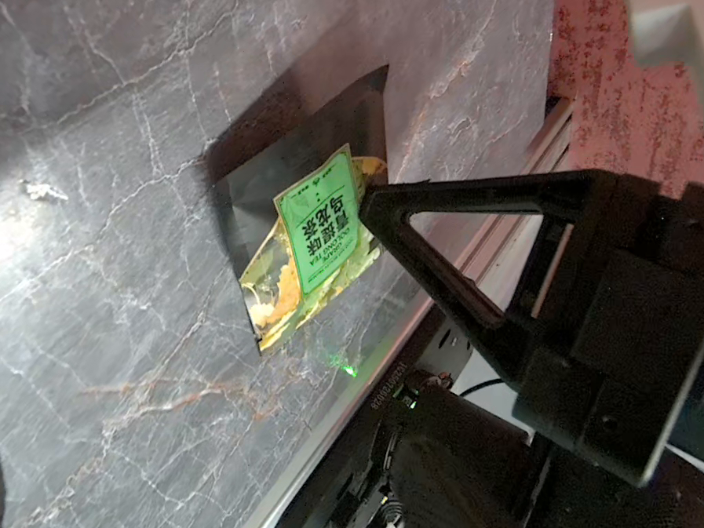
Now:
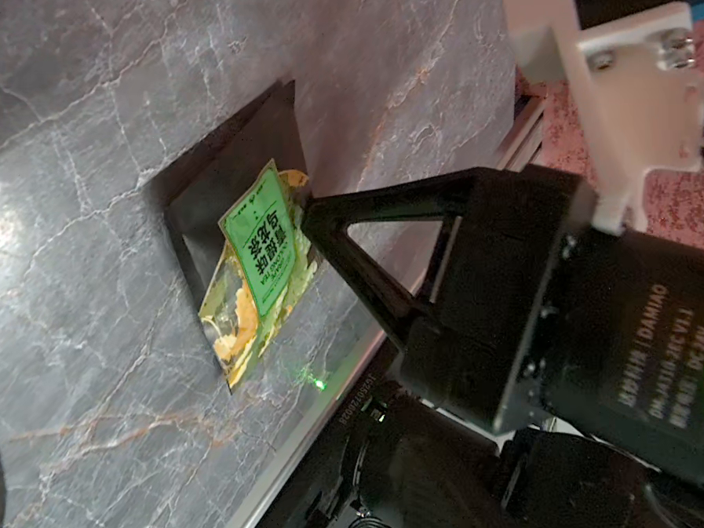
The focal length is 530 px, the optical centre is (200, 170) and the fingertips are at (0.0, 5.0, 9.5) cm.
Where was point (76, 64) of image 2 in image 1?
[157, 30]
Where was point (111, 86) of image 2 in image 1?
[185, 54]
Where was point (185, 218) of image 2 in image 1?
[238, 191]
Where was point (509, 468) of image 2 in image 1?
[540, 459]
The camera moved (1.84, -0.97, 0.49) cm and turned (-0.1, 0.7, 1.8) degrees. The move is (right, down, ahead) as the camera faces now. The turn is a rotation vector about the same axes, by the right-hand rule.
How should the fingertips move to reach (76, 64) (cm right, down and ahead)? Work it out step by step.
In image 1: (157, 30)
Lens distortion: small
With the camera's turn undone = (157, 30) rotated by (0.1, -0.7, -1.8) degrees = (146, 30)
Shift in x = 146 - 76 = 70 px
Pixels from centre = 146 - 200 = -54 px
Depth = (focal length * move right - pixels from centre * move ahead) / shift = (530 * 1.84 - (-54) * 0.49) / 70 = (975.2 - (-26.46)) / 70 = 1001.66 / 70 = 14.3 cm
Right of the camera: about -3.3 cm
Down from the camera: about -2.7 cm
Offset = (right, down, depth) - fingertips = (-3.3, -2.7, 14.3) - (0.0, 5.0, 9.5) = (-3.3, -7.7, 4.8) cm
Between the fingers? no
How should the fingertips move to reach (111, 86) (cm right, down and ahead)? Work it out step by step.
In image 1: (185, 54)
Lens distortion: small
With the camera's turn undone = (185, 54) rotated by (0.1, -0.7, -1.8) degrees = (175, 54)
Shift in x = 175 - 111 = 64 px
Pixels from centre = 175 - 200 = -25 px
Depth = (focal length * move right - pixels from centre * move ahead) / shift = (530 * 1.84 - (-25) * 0.49) / 64 = (975.2 - (-12.25)) / 64 = 987.45 / 64 = 15.4 cm
Right of the camera = (x - centre x) * depth / focal length = (111 - 200) * 15.4 / 530 = -2.6 cm
Down from the camera = (y - centre y) * depth / focal length = (86 - 170) * 15.4 / 530 = -2.4 cm
Offset = (right, down, depth) - fingertips = (-2.6, -2.4, 15.4) - (0.0, 5.0, 9.5) = (-2.6, -7.4, 5.9) cm
Between the fingers? no
